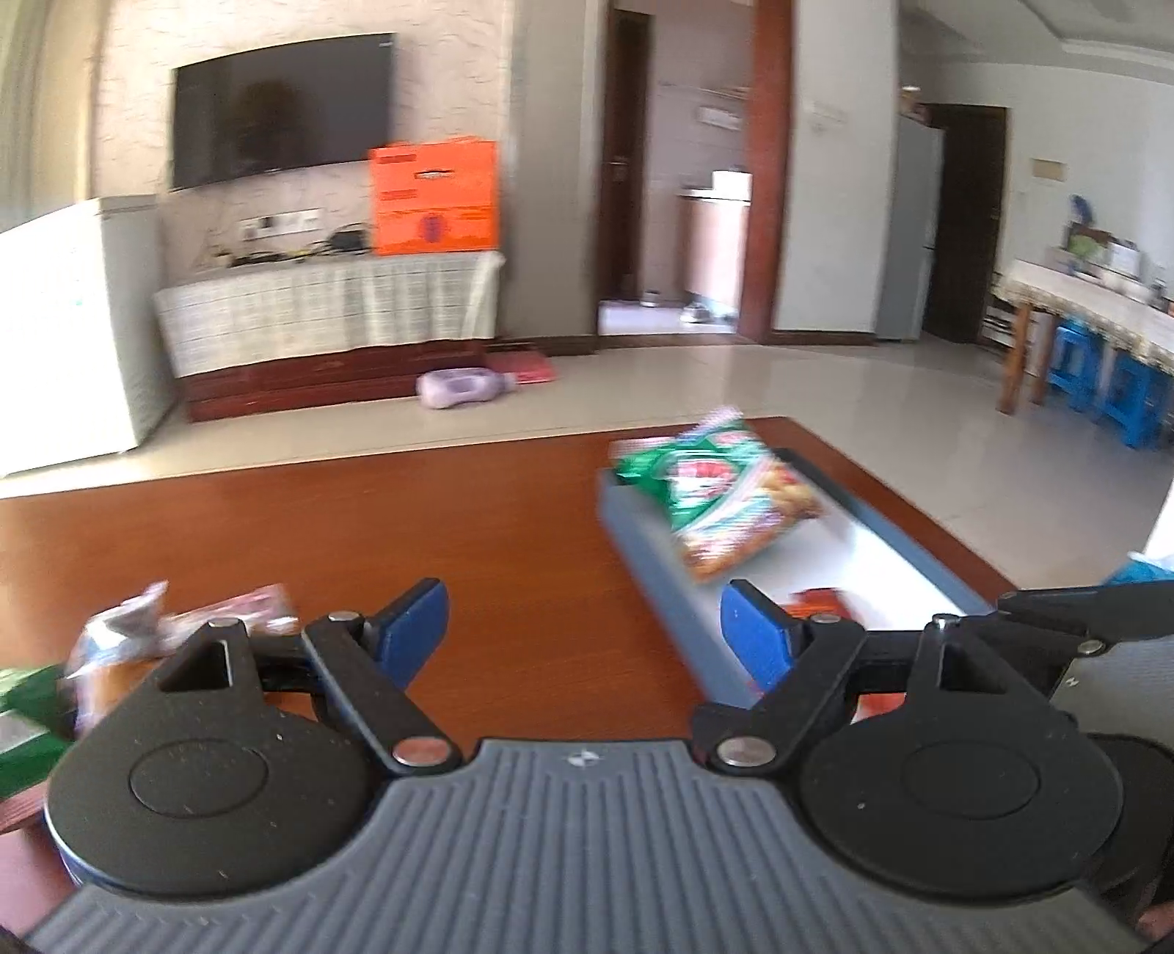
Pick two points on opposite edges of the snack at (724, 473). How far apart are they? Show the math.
Real span ≈ 7.6 cm
Opposite edges: (669, 517), (762, 444)
Span in pixels = √((762 - 669)² + (517 - 444)²) = 118 px
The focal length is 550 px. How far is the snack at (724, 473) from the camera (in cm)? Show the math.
Distance = focal length · real span / span in pixels = 550 · 7.6 / 118 = 35.4 cm
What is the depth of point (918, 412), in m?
2.024
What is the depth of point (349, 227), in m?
1.897
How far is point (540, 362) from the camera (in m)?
2.145
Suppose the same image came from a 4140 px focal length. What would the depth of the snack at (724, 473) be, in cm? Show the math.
Distance = focal length · real span / span in pixels = 4140 · 7.6 / 118 = 266.6 cm
